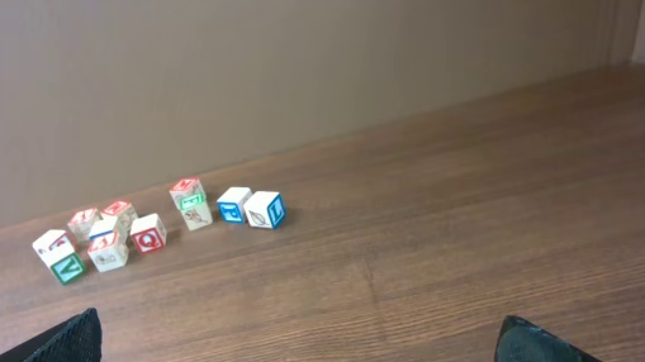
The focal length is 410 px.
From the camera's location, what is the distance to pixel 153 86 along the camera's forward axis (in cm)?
55.6

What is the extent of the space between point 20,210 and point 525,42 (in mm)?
800

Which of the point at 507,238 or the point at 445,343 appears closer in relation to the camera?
the point at 445,343

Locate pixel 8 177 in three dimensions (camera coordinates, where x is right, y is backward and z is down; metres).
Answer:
(-0.468, -0.581, -0.005)

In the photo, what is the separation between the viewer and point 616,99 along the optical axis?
540 millimetres

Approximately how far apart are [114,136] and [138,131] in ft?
0.117

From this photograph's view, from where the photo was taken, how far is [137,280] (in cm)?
41.4

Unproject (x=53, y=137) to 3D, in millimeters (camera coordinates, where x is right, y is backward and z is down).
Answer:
(-385, -565, -63)

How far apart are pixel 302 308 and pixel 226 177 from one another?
30.3cm

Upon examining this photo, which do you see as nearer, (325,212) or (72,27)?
(325,212)

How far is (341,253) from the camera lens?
1.267 feet

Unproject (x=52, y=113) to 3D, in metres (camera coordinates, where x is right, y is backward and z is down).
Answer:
(-0.376, -0.550, -0.095)

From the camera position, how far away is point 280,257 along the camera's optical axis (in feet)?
1.310

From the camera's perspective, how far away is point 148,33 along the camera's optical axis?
523 mm

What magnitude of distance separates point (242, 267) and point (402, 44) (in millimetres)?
383

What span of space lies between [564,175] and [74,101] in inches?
23.87

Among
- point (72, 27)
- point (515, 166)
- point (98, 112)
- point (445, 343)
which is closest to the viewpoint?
point (445, 343)

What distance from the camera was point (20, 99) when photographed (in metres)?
0.534

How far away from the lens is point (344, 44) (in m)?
0.571

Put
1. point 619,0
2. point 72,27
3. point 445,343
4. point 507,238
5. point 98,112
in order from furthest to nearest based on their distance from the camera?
point 619,0
point 98,112
point 72,27
point 507,238
point 445,343

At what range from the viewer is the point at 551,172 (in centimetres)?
43.0

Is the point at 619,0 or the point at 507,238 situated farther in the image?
the point at 619,0

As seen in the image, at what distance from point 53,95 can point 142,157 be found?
141mm
